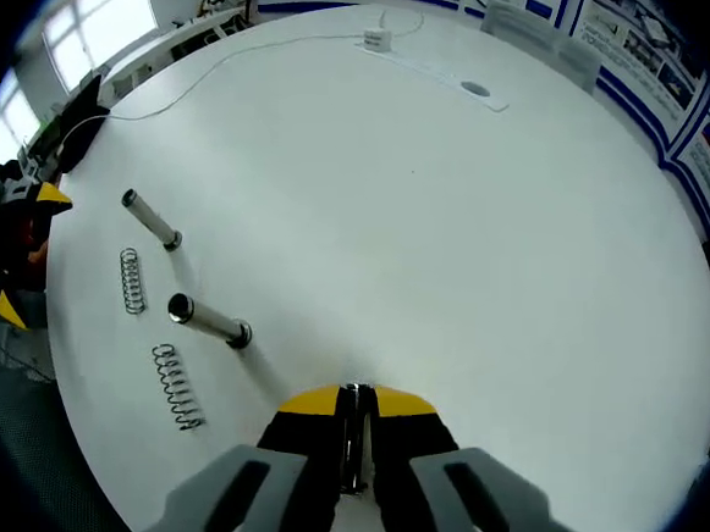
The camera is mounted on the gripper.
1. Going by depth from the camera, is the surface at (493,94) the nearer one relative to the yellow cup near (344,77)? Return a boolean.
I can't find the yellow cup in this picture.
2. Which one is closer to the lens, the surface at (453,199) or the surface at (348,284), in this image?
The surface at (348,284) is in front.
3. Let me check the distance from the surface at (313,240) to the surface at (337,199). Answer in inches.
Close to 1.4 in.
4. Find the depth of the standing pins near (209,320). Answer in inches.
Estimated at 3.7 in.
